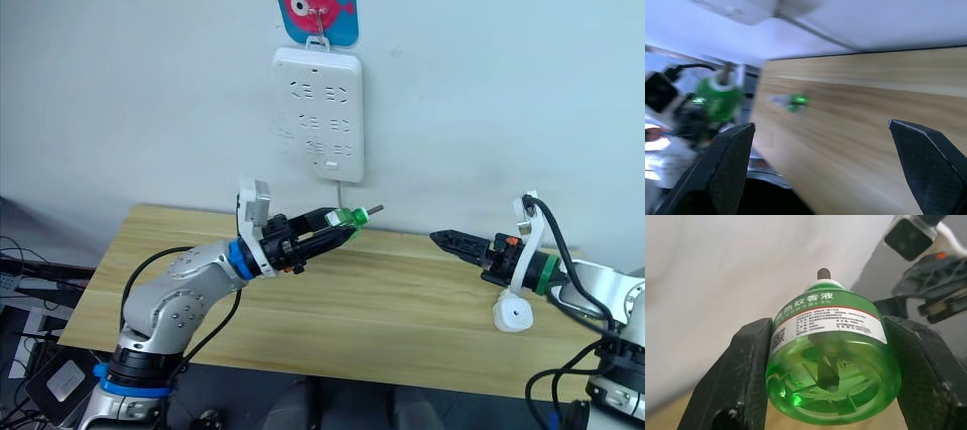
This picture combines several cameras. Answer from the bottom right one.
**Question:** Give your best guess for how wide the green liquid bottle near x=830, y=355 is. Answer in cm.
**Answer:** 4.8 centimeters

